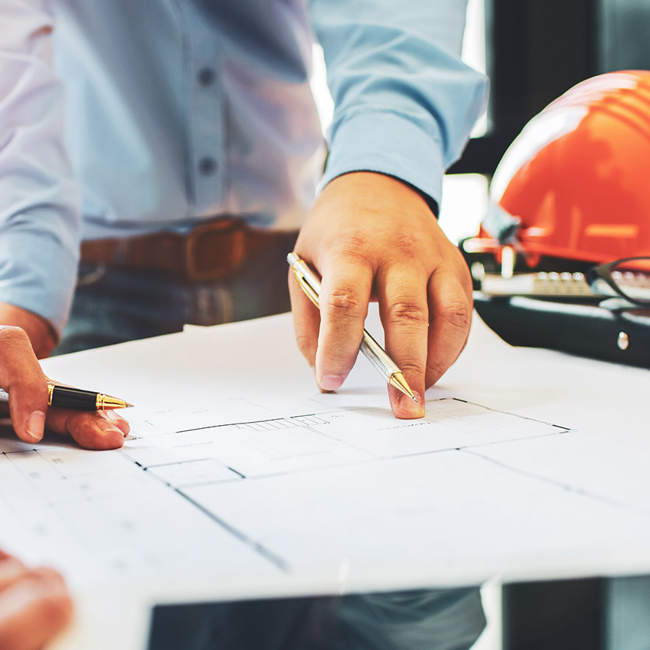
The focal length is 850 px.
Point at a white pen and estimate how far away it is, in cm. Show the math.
Pixel: (366, 338)
Edge pixels: (287, 253), (418, 402)
Size in pixels = sqrt((418 - 287)**2 + (402 - 253)**2) = 198 px
Real size ~ 9.6 cm
Distance = focal length * real size / size in pixels = 850 * 9.6 / 198 = 41.2 cm
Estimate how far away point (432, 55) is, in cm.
51.3
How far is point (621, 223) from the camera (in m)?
0.60
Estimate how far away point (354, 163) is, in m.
0.48
